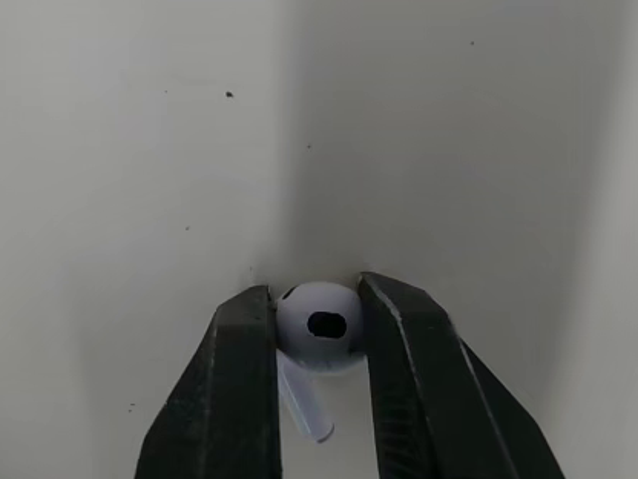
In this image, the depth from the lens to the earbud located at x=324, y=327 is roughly 91 millimetres.
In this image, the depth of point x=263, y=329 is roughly 77 millimetres.
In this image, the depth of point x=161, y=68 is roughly 86 millimetres.
